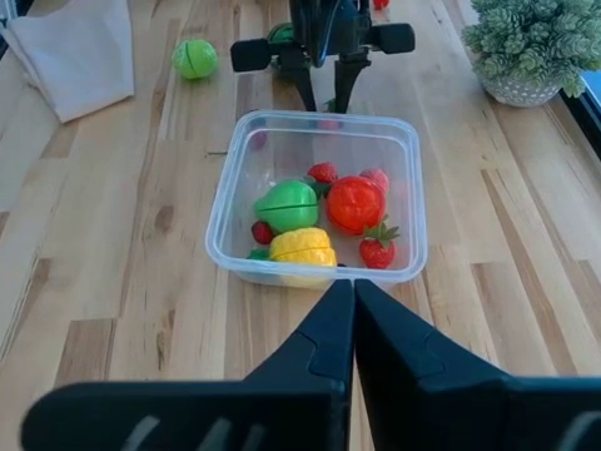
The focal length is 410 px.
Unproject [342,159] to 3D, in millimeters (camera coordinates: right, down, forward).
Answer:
(44, -68, 421)

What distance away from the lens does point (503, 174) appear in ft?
1.40

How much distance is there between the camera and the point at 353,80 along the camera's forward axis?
1.410 feet

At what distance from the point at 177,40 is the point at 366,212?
1.308 ft

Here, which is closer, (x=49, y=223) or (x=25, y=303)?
(x=25, y=303)

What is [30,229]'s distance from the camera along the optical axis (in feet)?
1.32

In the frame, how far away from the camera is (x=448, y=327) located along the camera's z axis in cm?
33.7

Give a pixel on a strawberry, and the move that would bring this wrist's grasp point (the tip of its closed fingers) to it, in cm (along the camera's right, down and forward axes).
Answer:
(377, 252), offset (5.4, 0.5, 24.8)

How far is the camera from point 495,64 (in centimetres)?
42.4

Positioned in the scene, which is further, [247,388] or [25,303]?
[25,303]

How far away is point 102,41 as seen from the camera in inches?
21.81

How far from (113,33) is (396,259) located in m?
0.49

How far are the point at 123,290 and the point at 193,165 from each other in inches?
5.94

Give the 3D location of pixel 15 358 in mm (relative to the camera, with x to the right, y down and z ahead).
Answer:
(-228, 107, 331)

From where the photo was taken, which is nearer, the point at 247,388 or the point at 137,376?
the point at 247,388

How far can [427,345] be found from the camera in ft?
0.23

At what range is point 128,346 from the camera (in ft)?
1.10

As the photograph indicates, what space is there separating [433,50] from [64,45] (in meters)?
0.50
